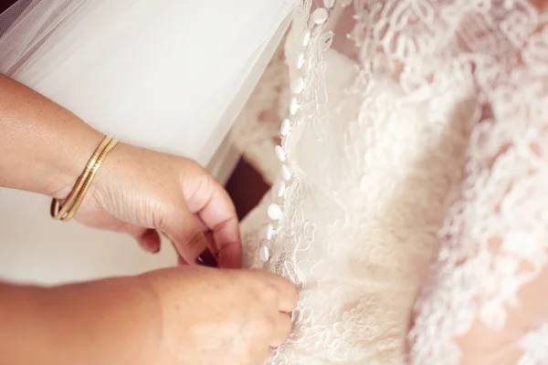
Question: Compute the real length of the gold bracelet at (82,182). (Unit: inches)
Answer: 2.6 inches.

